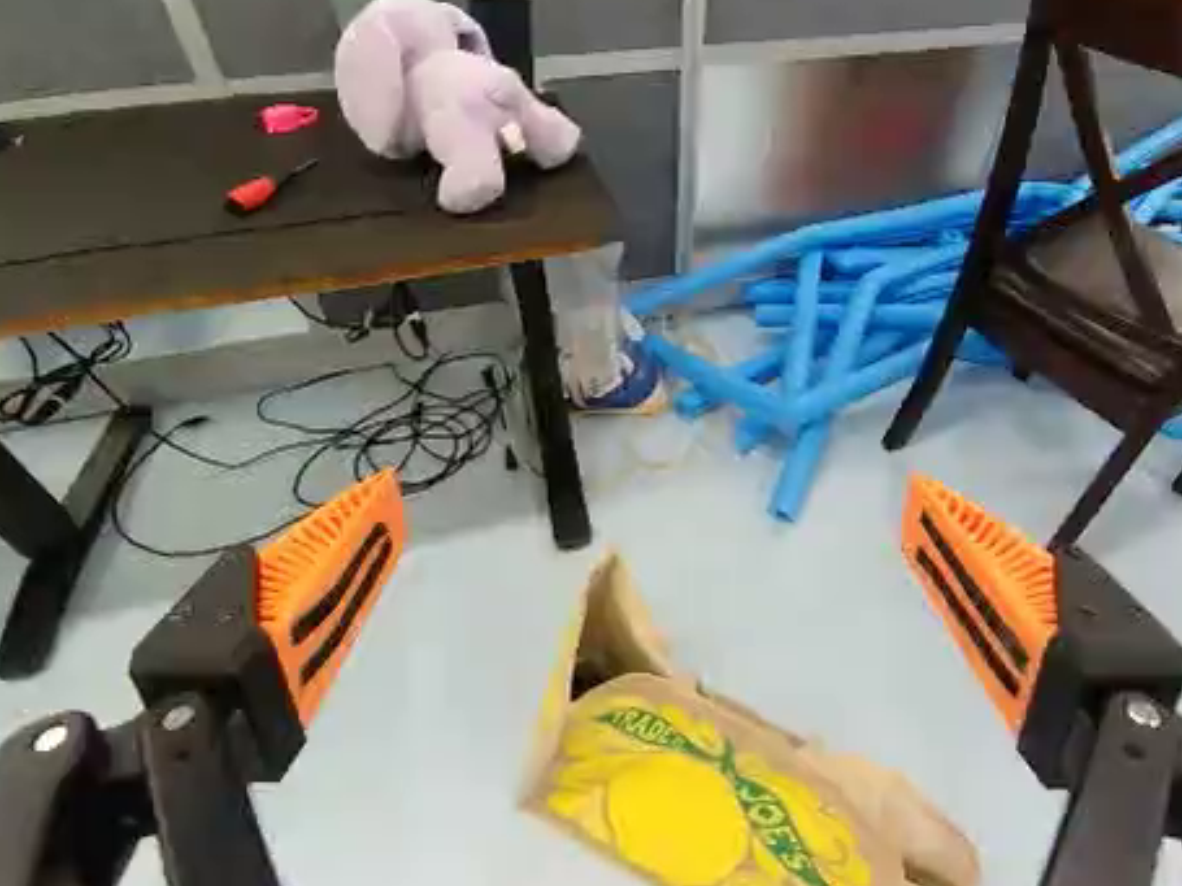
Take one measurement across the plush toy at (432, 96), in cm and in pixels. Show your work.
True size: about 25.5 cm
Opposite edges: (357, 19), (502, 168)
Size in the image = sqrt((502 - 357)^2 + (168 - 19)^2) = 208 px
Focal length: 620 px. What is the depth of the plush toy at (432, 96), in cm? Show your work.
Depth = focal length * true size / size in the image = 620 * 25.5 / 208 = 76.0 cm
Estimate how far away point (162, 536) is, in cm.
117.9
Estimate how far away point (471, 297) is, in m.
1.50
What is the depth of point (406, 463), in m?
1.31
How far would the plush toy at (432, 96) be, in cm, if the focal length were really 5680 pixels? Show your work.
Depth = focal length * true size / size in the image = 5680 * 25.5 / 208 = 696.3 cm
